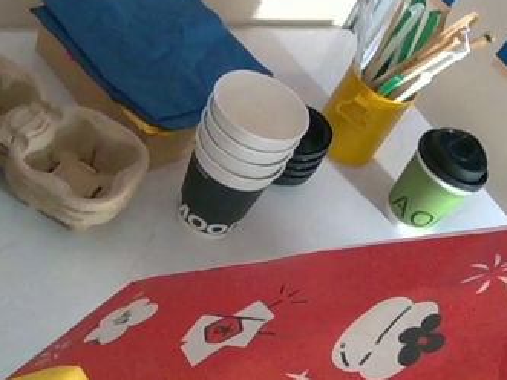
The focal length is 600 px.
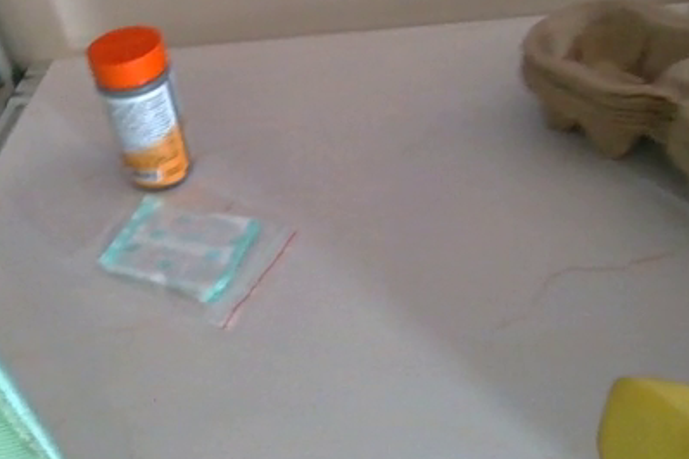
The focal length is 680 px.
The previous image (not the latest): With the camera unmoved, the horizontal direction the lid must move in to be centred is left.
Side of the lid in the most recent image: left.
